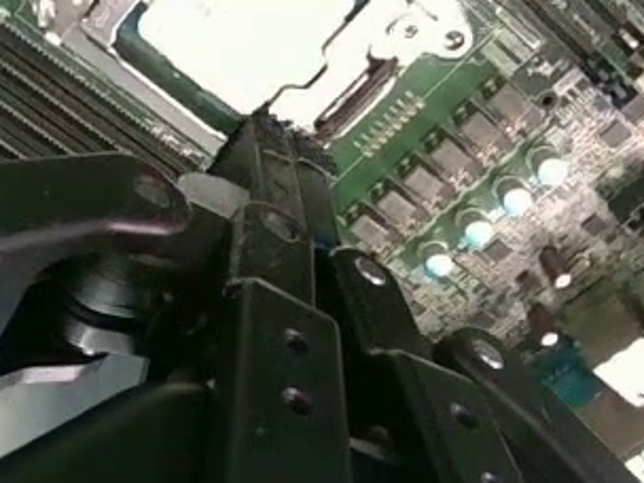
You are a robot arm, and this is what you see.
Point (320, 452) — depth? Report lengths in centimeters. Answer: 7.8 cm
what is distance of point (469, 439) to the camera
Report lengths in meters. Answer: 0.092 m
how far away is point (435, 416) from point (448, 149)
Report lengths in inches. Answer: 5.8 in
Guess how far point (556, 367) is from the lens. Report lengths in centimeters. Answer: 27.9 cm
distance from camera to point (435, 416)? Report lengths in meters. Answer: 0.092 m
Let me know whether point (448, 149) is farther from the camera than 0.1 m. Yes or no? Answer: yes
